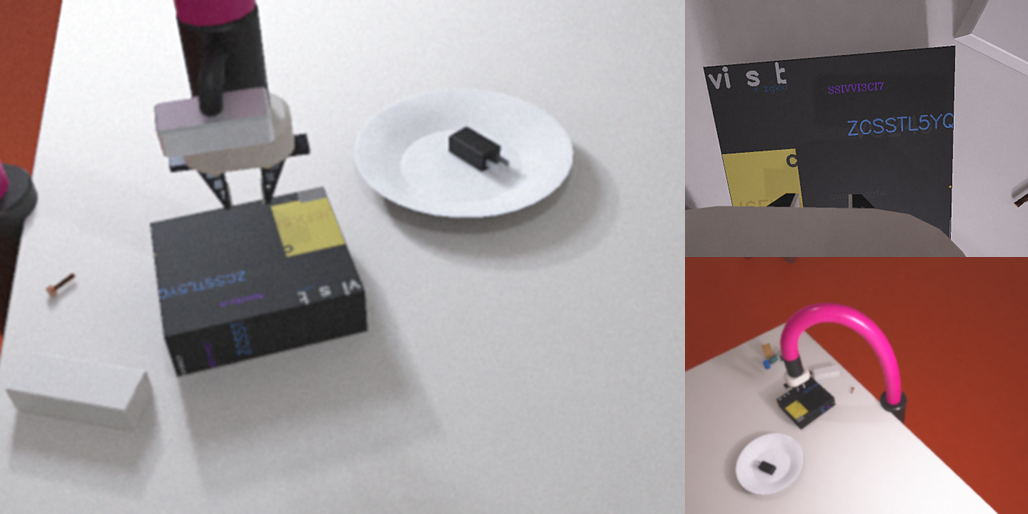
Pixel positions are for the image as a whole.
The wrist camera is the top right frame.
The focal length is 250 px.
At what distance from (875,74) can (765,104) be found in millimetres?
68

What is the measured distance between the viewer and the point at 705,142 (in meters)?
0.193

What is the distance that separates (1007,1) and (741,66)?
0.167 m

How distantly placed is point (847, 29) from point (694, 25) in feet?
0.365

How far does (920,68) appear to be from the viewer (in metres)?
0.144

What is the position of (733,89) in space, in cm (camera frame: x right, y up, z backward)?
(-7.3, 2.3, -14.1)

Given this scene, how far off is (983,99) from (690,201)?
25.6 cm

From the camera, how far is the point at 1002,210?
22.1cm

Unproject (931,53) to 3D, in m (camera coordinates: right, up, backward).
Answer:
(0.042, 0.043, -0.142)

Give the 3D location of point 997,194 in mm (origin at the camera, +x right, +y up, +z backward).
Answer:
(120, -57, -217)

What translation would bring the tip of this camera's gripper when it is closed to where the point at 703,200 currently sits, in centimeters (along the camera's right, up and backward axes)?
(-11.8, -3.1, -10.0)

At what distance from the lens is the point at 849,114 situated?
14.8 centimetres

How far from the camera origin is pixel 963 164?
0.209 meters

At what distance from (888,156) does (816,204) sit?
0.057m

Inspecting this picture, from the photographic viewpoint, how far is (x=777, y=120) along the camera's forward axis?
0.481 feet

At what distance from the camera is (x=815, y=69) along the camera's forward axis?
0.462ft

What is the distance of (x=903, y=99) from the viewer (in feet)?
0.485

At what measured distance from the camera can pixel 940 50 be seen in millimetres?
142
